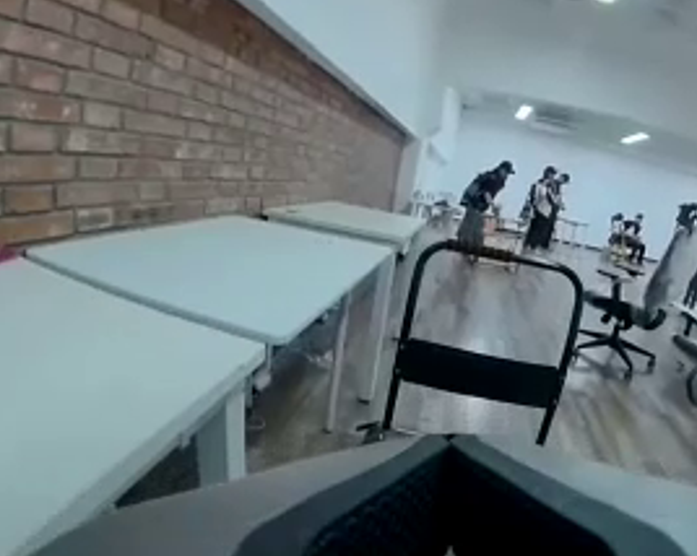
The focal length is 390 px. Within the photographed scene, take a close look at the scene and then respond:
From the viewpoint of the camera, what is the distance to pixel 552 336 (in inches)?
105.13

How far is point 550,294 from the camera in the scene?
3.77 metres

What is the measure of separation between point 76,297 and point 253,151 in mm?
1044

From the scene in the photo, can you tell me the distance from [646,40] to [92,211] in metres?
4.74

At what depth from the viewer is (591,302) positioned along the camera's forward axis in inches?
88.78

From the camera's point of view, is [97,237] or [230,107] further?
[230,107]

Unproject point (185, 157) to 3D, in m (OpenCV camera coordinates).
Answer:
(-0.486, -0.346, 1.125)

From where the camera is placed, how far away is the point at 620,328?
229.5 centimetres

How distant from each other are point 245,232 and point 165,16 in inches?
24.75

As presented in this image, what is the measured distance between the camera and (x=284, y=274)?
0.85 meters

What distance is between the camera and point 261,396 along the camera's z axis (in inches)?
65.49

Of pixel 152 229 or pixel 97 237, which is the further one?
pixel 152 229

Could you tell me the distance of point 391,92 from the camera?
2.51 metres

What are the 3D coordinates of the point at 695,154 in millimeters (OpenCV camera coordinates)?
(4029, -1456, 3345)

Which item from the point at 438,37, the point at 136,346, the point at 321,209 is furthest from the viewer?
the point at 438,37

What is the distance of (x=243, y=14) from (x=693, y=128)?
440.7 cm

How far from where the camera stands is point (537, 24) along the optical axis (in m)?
3.25
